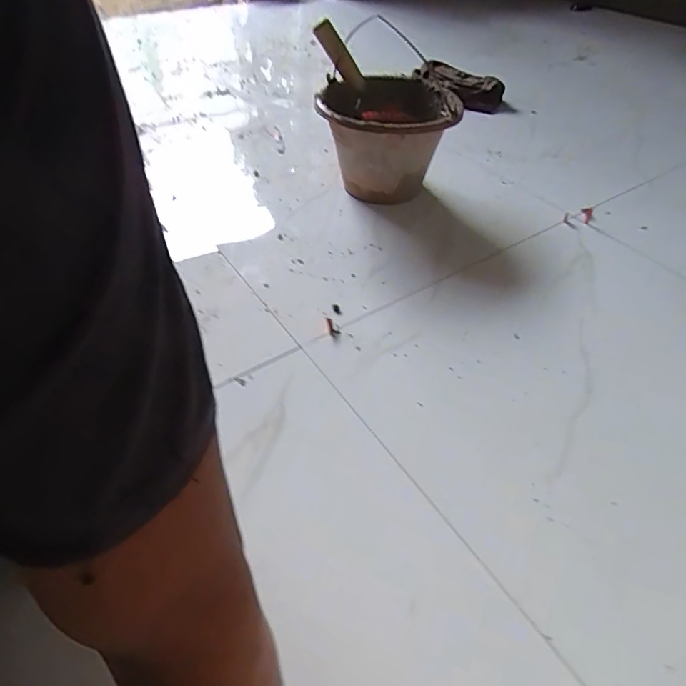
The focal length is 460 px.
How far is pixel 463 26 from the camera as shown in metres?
2.073

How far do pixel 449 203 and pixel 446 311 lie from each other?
1.039 ft

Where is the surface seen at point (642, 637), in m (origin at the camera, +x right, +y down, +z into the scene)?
(0.263, 0.259, 0.406)

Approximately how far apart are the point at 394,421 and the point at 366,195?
507mm

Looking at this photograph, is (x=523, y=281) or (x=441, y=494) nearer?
(x=441, y=494)

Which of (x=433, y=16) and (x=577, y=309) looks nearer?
(x=577, y=309)

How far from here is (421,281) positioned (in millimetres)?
734

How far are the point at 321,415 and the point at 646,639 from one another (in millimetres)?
373

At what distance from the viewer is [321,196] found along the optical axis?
0.923m

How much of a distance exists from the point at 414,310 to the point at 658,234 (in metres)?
0.524

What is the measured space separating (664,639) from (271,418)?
433mm

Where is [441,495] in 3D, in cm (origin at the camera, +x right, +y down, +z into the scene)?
(10.5, 16.2, 49.1)

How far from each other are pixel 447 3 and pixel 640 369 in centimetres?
212.3

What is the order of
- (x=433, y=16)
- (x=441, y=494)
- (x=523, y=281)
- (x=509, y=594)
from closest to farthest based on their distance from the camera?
(x=509, y=594) < (x=441, y=494) < (x=523, y=281) < (x=433, y=16)

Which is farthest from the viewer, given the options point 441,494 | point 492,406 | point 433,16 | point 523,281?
point 433,16

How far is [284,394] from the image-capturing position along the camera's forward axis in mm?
579

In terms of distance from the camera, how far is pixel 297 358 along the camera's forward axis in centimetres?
61.8

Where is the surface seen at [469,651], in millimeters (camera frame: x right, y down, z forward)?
(109, 265, 397)

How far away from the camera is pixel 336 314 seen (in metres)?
0.677

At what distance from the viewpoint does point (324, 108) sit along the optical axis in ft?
2.639

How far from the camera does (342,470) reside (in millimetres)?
511

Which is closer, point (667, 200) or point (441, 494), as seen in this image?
point (441, 494)

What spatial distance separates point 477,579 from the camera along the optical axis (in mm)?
432
